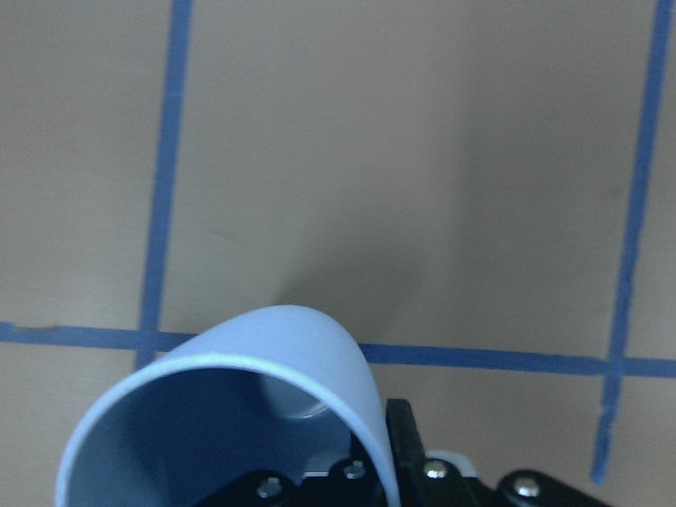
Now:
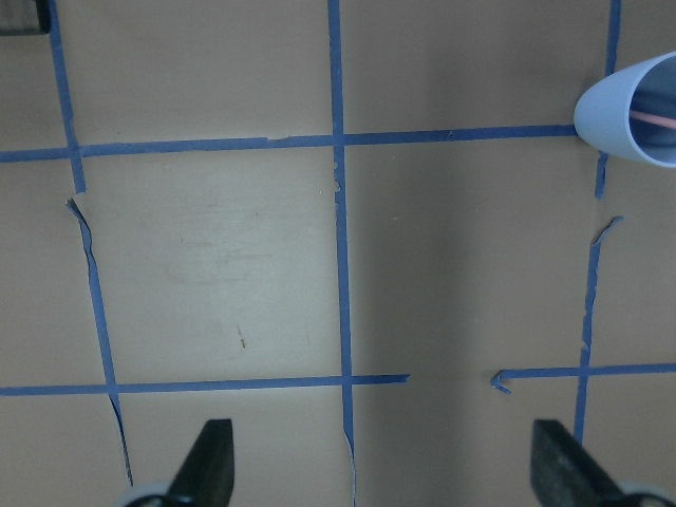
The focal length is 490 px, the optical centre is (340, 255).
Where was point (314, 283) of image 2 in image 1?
out of view
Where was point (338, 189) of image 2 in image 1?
hidden
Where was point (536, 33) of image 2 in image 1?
[507, 201]
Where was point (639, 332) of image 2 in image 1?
out of view
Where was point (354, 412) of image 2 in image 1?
out of view
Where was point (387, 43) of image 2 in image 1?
[253, 187]
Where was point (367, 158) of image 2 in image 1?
hidden
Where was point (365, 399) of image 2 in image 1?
out of view
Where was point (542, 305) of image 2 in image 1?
out of view
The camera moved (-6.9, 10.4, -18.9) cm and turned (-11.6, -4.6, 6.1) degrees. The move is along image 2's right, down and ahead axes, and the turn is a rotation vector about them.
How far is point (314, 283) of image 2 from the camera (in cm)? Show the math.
In image 1: out of view, so can't triangulate
Depth ~ 47.3 cm
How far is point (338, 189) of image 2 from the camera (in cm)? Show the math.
In image 1: hidden, so can't triangulate
Depth ~ 45.1 cm
